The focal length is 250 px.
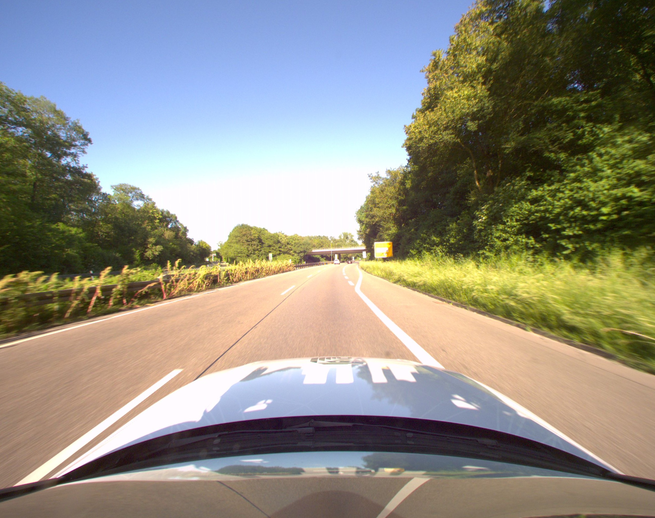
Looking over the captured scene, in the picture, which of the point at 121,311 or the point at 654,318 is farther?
the point at 121,311

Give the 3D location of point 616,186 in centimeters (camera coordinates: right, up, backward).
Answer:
(869, 216, -766)

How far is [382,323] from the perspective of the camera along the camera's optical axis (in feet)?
19.2

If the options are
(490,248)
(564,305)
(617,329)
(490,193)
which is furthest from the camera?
(490,193)

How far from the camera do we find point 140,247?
51868mm

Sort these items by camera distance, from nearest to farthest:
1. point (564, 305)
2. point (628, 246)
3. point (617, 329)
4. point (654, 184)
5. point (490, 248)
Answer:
point (617, 329) < point (564, 305) < point (654, 184) < point (628, 246) < point (490, 248)

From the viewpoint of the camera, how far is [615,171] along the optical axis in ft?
26.6

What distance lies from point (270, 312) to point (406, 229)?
2851 cm

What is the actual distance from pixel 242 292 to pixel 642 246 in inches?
511

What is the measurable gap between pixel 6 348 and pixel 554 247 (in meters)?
15.3

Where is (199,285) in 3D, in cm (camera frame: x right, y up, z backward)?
(-644, -132, -1285)

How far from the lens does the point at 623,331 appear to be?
13.6 ft

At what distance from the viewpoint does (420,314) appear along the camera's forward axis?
691cm

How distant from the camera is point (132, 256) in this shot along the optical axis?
5089cm

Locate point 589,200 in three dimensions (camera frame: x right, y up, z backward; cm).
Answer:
(835, 182, -809)

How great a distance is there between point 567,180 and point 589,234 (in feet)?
9.03

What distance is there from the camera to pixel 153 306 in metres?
7.70

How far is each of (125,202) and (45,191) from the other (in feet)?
90.2

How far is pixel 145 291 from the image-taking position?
33.1 ft

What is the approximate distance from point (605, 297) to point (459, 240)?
13316 mm

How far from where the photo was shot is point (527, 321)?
5858mm

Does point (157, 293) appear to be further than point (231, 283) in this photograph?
No

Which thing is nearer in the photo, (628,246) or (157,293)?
(628,246)
